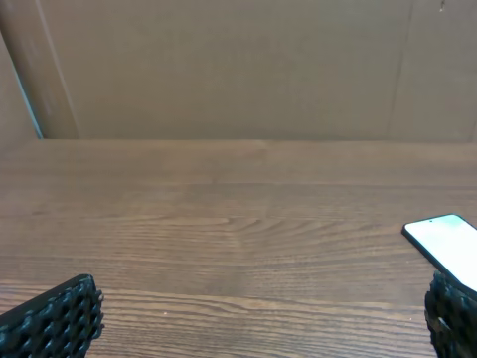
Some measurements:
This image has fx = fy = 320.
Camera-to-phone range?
It's roughly 33.3 centimeters from the lens.
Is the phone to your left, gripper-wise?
No.
